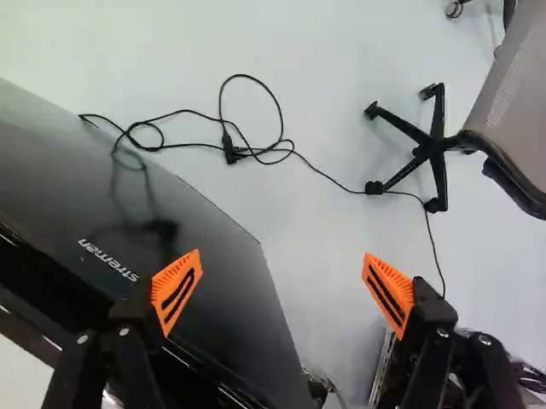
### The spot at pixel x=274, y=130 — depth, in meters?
0.927 m or so.

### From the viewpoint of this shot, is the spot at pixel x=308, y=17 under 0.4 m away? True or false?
False

